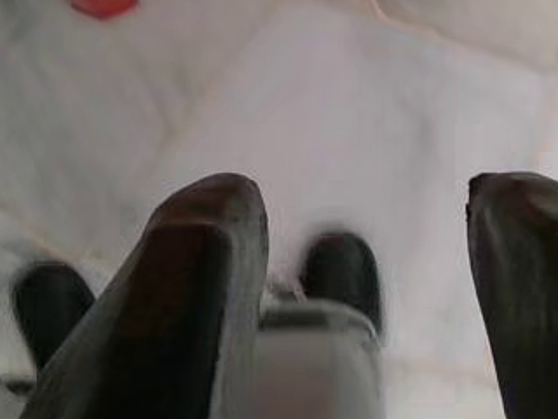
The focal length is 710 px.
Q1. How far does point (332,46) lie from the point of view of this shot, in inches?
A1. Around 24.0 in.

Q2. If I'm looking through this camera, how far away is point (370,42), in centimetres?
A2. Around 60.5 cm.

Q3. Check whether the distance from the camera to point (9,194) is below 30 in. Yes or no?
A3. Yes

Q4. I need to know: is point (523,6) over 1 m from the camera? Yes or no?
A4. No

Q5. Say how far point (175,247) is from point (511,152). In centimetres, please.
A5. About 56.8 cm, straight-line.

